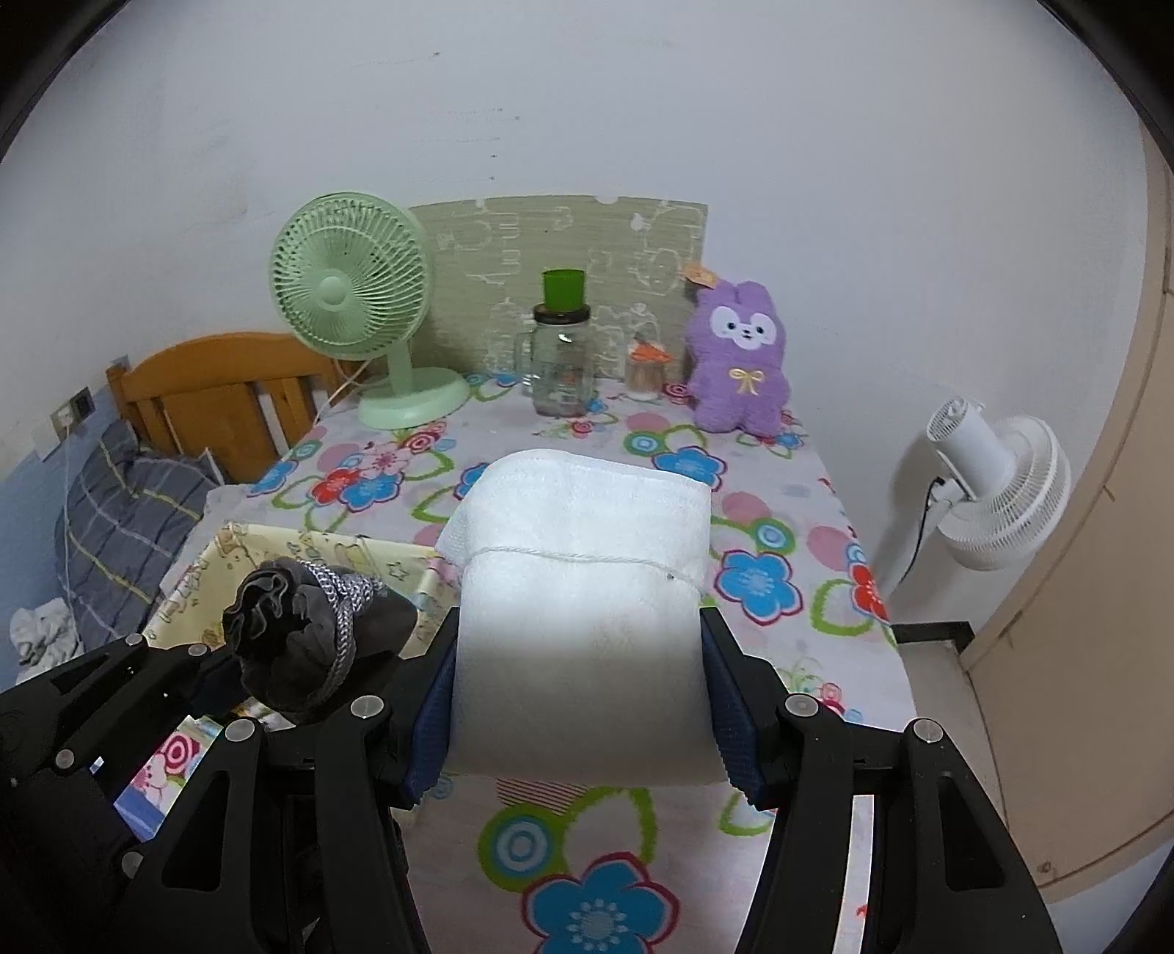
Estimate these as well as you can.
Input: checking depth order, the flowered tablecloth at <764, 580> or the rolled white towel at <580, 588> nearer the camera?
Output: The rolled white towel is nearer the lens.
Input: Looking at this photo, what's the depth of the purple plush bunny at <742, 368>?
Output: About 51.8 centimeters.
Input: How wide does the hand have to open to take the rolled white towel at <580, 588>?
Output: It's about 5.6 centimeters across.
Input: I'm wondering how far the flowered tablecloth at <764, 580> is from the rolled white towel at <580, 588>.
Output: About 30.6 centimeters apart.
